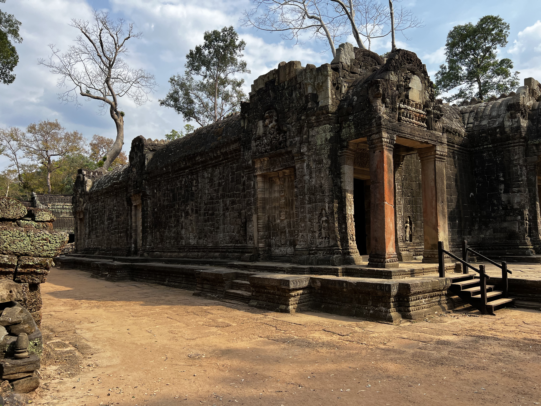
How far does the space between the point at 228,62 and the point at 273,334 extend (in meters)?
25.2

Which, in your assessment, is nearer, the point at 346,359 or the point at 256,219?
the point at 346,359

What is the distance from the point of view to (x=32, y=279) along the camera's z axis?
14.8 ft

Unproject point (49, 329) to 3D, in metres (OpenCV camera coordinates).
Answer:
(-3.39, 1.93, 5.90)

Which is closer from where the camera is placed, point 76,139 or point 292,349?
point 292,349

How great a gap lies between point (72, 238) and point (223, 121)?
27.6 ft

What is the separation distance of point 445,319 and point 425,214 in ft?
10.8

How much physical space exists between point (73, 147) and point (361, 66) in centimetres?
3858

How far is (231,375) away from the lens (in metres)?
3.85

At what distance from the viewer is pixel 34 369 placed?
3383 millimetres

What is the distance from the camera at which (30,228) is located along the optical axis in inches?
179

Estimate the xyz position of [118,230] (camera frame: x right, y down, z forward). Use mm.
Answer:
(-6893, 1239, 17516)

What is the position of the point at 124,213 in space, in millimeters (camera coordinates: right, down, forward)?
(-6446, 470, 17062)

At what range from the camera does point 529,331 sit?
519 cm

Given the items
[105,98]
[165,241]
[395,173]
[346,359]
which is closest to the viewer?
[346,359]

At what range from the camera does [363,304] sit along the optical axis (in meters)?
6.26

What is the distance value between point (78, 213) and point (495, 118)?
840 inches

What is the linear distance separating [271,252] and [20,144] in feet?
126

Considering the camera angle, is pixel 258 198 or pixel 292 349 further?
pixel 258 198

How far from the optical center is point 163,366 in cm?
415

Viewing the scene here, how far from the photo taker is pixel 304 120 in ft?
28.1

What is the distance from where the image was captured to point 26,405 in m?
3.11

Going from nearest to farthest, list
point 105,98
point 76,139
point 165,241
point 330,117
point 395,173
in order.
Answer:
1. point 330,117
2. point 395,173
3. point 165,241
4. point 105,98
5. point 76,139
